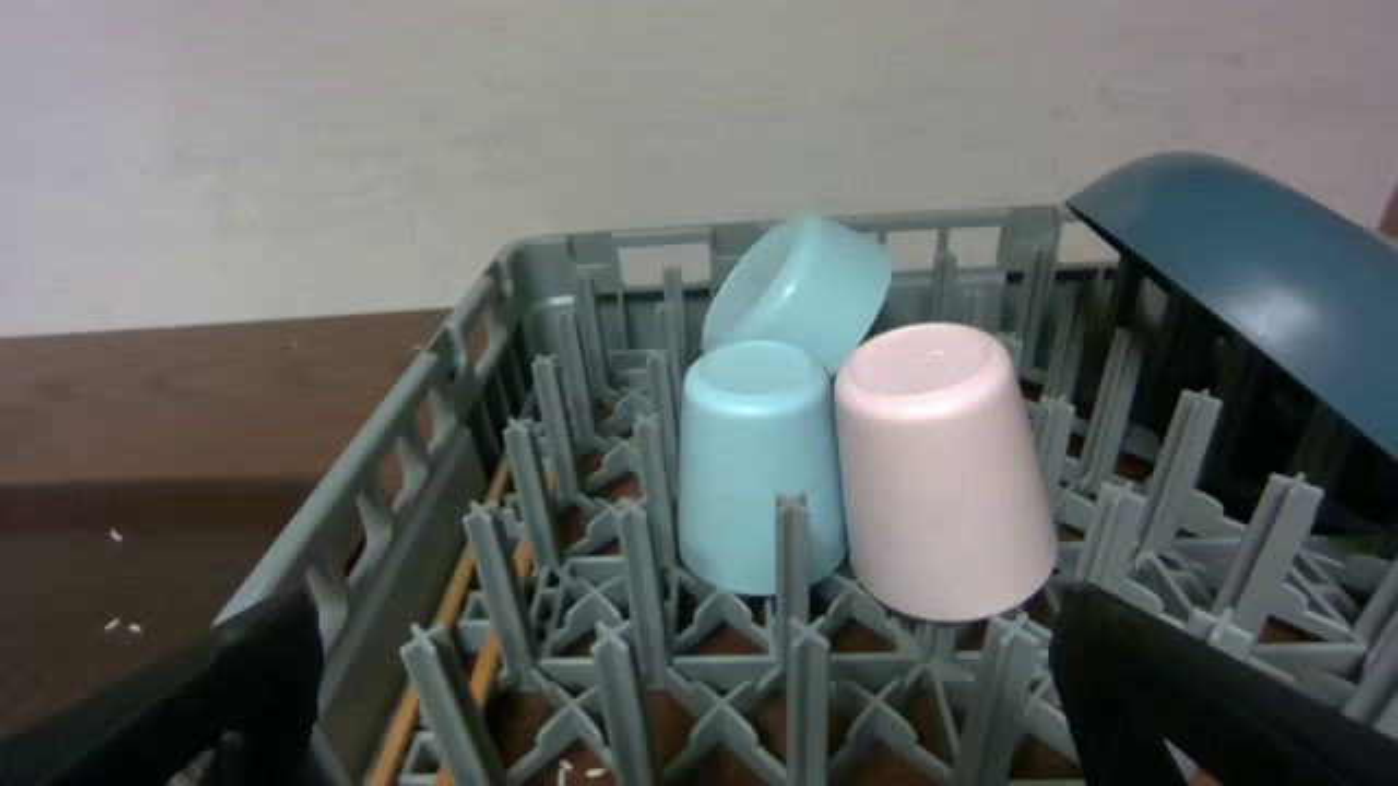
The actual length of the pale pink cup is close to 4 inches.
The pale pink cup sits 9 inches from the camera.
